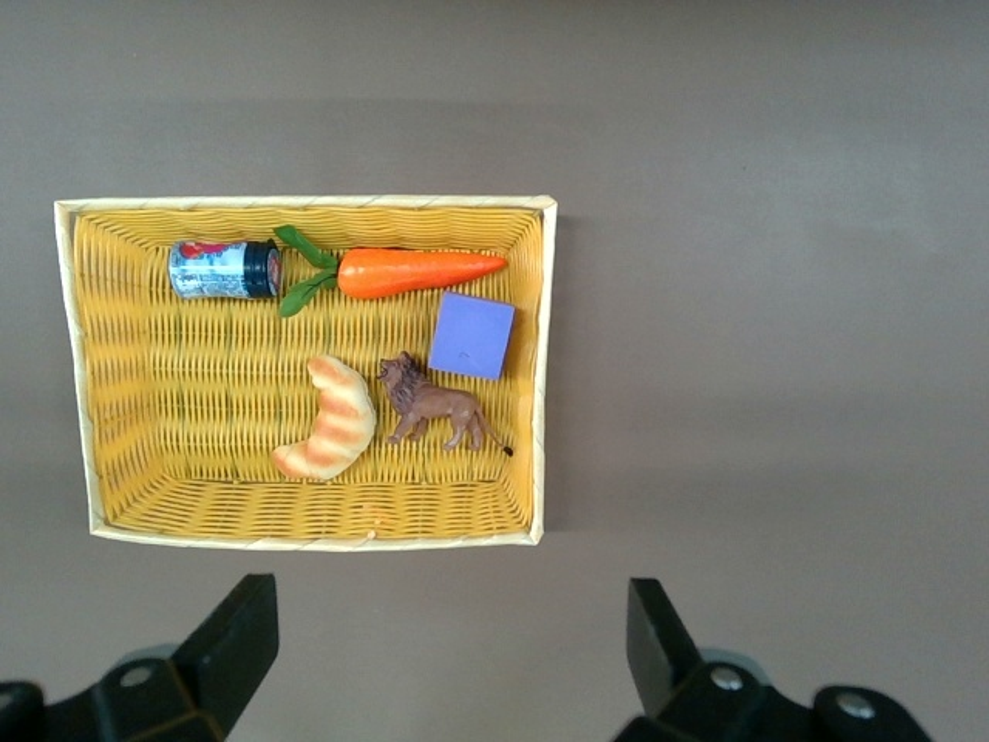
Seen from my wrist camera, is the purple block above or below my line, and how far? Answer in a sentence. That's 0.06m up, gripper frame.
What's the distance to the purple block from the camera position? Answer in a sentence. Its depth is about 0.48m.
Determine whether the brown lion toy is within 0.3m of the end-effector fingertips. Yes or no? No
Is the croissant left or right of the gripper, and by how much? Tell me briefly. For the croissant: 0.12m left.
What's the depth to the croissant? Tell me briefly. Around 0.52m.
